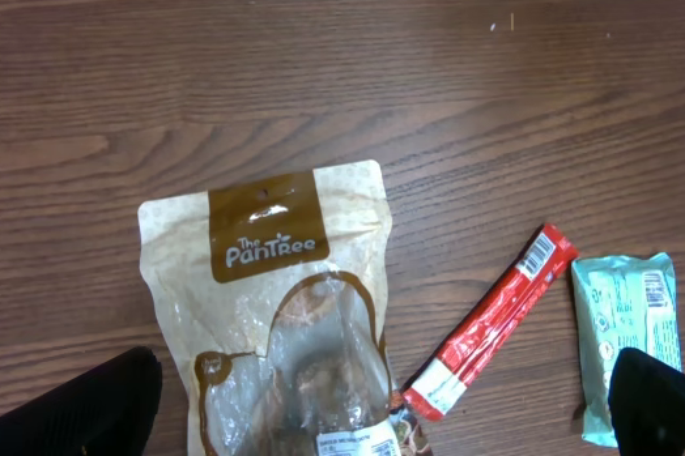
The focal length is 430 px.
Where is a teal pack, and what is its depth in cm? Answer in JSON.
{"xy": [626, 286], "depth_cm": 29.6}
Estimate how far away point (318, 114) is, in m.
0.292
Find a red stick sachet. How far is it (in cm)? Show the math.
Location: (475, 340)
Edge pixels: (418, 410), (563, 235)
Size in the image = sqrt((563 - 418)**2 + (410 - 235)**2) = 227 px
Physical size ~ 15.8 cm
Depth = focal length * physical size / size in the image = 430 * 15.8 / 227 = 29.9 cm
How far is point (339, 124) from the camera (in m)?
0.294
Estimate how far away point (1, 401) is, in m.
0.250
